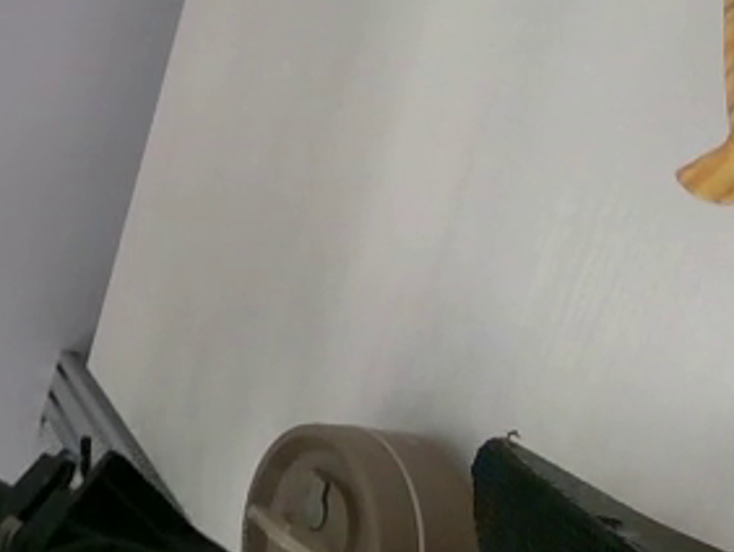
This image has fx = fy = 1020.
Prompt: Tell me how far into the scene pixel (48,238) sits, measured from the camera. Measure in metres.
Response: 0.898 m

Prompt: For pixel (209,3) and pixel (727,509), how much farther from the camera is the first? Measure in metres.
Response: 0.404 m

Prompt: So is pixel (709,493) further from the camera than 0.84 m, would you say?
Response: nope

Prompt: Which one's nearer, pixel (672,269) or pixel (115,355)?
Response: pixel (672,269)

